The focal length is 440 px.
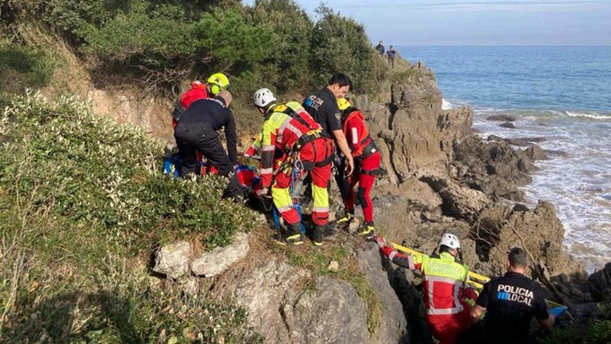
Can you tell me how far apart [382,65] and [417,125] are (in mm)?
4460

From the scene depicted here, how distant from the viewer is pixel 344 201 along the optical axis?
7.54m

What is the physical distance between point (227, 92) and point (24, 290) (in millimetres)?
3676

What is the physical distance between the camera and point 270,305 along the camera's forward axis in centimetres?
556

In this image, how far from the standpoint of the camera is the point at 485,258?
11234 mm

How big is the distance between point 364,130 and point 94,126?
14.1 feet

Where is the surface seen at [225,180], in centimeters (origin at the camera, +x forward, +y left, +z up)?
(615, 112, -12)

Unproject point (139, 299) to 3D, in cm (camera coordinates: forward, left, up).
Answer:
(477, 180, -138)

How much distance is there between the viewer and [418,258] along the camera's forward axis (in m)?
6.01

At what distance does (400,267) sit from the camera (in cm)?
750

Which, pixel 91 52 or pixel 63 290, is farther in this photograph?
pixel 91 52

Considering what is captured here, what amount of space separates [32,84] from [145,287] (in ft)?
36.9

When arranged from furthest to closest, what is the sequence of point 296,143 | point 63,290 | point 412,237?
1. point 412,237
2. point 296,143
3. point 63,290

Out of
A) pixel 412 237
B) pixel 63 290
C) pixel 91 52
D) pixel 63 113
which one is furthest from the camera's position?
pixel 91 52

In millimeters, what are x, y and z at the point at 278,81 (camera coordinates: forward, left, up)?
(18203, 1139, 3748)

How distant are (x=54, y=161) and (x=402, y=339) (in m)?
5.53

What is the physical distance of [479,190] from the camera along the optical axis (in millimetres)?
17422

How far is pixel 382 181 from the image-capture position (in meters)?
16.2

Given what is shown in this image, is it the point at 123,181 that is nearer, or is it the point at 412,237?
the point at 123,181

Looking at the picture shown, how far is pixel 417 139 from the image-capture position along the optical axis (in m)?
18.7

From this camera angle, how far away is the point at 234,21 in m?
14.0

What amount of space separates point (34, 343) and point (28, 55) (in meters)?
13.6

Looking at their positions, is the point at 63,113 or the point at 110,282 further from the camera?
the point at 63,113
